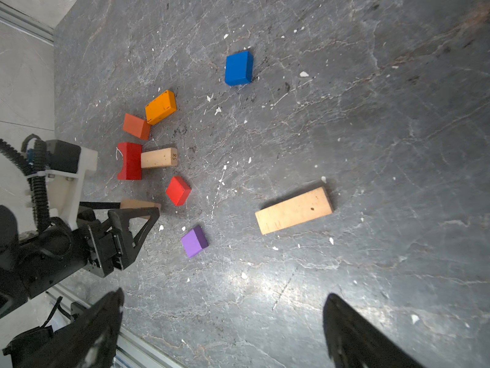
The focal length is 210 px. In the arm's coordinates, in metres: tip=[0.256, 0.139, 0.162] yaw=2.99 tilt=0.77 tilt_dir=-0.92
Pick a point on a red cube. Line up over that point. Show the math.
Red cube: at (179, 189)
Where the gripper would land: (301, 240)
Error right in the image ~ -0.167 m
Error up in the image ~ 0.052 m
Image right, in the arm's axes = (cos(yaw), sin(yaw)) = (cos(2.99), sin(2.99)) = (-0.989, 0.151)
Image up, in the arm's axes = (-sin(yaw), cos(yaw)) = (-0.151, -0.989)
Move = error right * image right + error up * image up = -0.167 * (-0.989, 0.151) + 0.052 * (-0.151, -0.989) = (0.157, -0.077) m
Target = tip + move = (0.256, 0.139) + (0.157, -0.077) = (0.413, 0.062) m
Length of the move = sqrt(0.157**2 + (-0.077)**2) = 0.175 m
Lined up already (within 0.02 m)? 0.175 >= 0.02, so no
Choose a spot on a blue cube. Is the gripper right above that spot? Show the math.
Blue cube: at (240, 62)
Where the gripper would land: (301, 240)
Error right in the image ~ -0.062 m
Error up in the image ~ 0.192 m
Image right, in the arm's axes = (cos(yaw), sin(yaw)) = (cos(2.99), sin(2.99)) = (-0.989, 0.151)
Image up, in the arm's axes = (-sin(yaw), cos(yaw)) = (-0.151, -0.989)
Move = error right * image right + error up * image up = -0.062 * (-0.989, 0.151) + 0.192 * (-0.151, -0.989) = (0.032, -0.199) m
Target = tip + move = (0.256, 0.139) + (0.032, -0.199) = (0.288, -0.060) m
Length of the move = sqrt(0.032**2 + (-0.199)**2) = 0.202 m
Lined up (within 0.02 m)? 0.202 >= 0.02, so no
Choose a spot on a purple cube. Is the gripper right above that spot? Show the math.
Purple cube: at (195, 243)
Where the gripper would land: (301, 240)
Error right in the image ~ -0.136 m
Error up in the image ~ -0.017 m
Image right, in the arm's axes = (cos(yaw), sin(yaw)) = (cos(2.99), sin(2.99)) = (-0.989, 0.151)
Image up, in the arm's axes = (-sin(yaw), cos(yaw)) = (-0.151, -0.989)
Move = error right * image right + error up * image up = -0.136 * (-0.989, 0.151) + (-0.017) * (-0.151, -0.989) = (0.137, -0.004) m
Target = tip + move = (0.256, 0.139) + (0.137, -0.004) = (0.393, 0.135) m
Length of the move = sqrt(0.137**2 + (-0.004)**2) = 0.137 m
Lined up (within 0.02 m)? 0.137 >= 0.02, so no
